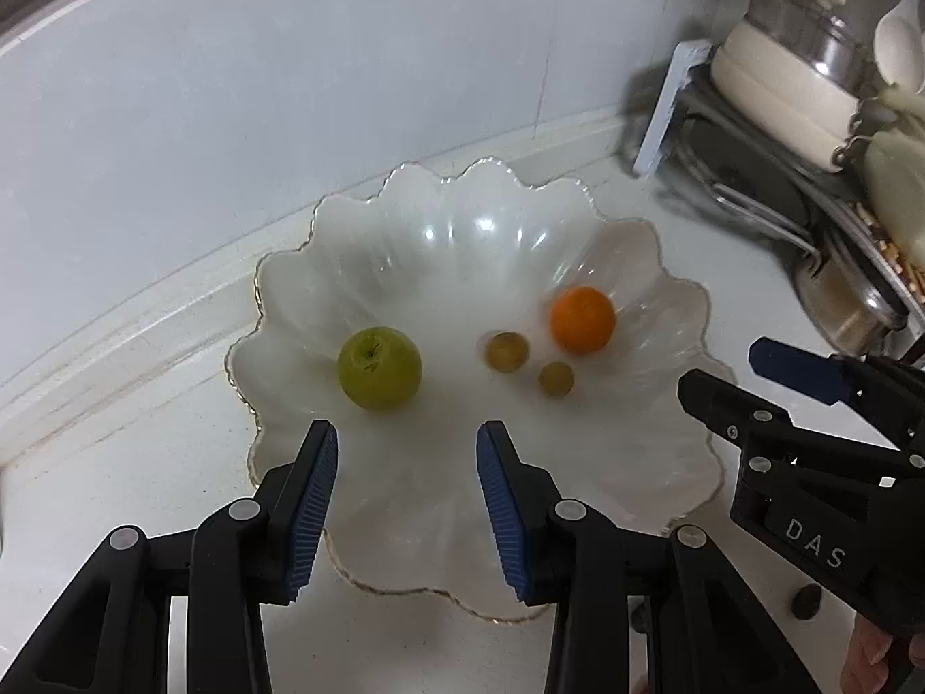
### What width must the gripper clear to close on the green fruit at x=379, y=358? (Unit: centimeters)
5 centimetres

### From this vantage point, how far off is the white scalloped bowl? (Unit: centimeters)
30 centimetres

### What distance separates the green fruit at x=379, y=358 from the camera? (Unit: centimeters)
22 centimetres

